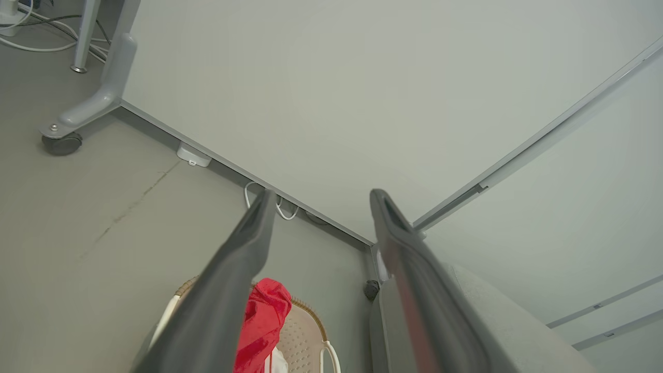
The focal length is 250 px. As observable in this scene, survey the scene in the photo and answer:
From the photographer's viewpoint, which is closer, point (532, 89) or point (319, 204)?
point (532, 89)

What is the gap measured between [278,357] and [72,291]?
37.2cm

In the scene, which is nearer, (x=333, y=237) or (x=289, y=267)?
(x=289, y=267)

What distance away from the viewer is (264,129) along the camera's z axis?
26.85 inches

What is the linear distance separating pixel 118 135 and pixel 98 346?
50.0 centimetres

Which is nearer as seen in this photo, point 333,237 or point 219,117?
point 219,117

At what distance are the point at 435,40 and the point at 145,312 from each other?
0.81 meters

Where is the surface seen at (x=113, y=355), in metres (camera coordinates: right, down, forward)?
(-0.350, 0.280, 0.379)

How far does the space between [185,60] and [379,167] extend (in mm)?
574

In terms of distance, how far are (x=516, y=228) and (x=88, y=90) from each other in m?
1.44

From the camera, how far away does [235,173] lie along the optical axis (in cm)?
83.5

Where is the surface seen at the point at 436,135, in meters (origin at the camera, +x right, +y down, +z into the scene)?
(0.290, -0.124, 0.701)

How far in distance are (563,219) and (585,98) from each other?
0.45 metres

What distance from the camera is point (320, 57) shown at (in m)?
0.58

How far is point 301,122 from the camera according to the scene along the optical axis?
26.42 inches

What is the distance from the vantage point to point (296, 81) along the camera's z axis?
0.61 m

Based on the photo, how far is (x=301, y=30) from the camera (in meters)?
0.55

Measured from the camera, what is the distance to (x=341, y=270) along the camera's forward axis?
2.837 ft

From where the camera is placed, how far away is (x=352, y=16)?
0.53 metres

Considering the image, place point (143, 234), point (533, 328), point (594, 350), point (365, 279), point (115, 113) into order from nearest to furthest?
point (143, 234), point (533, 328), point (115, 113), point (365, 279), point (594, 350)

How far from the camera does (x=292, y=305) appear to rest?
486 mm

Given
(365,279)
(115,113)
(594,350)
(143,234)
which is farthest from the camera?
(594,350)

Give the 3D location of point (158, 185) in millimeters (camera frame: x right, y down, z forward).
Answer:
(-438, 13, 627)
